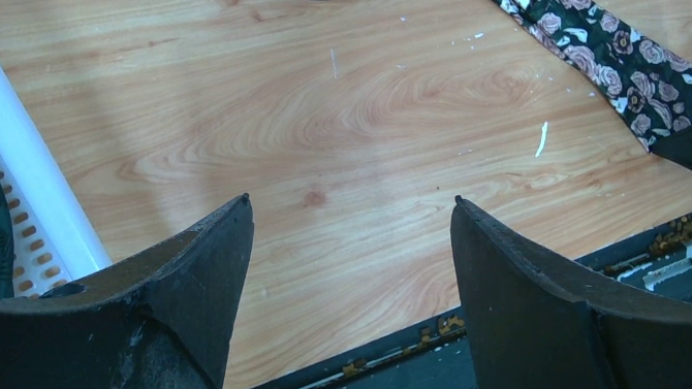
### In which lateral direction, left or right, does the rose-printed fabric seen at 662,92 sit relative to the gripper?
Looks like right.

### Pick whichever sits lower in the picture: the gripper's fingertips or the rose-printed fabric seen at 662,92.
In the picture, the gripper's fingertips appear lower than the rose-printed fabric seen at 662,92.

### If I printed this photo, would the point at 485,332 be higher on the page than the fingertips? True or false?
False.

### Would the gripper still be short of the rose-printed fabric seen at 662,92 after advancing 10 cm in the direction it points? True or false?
True

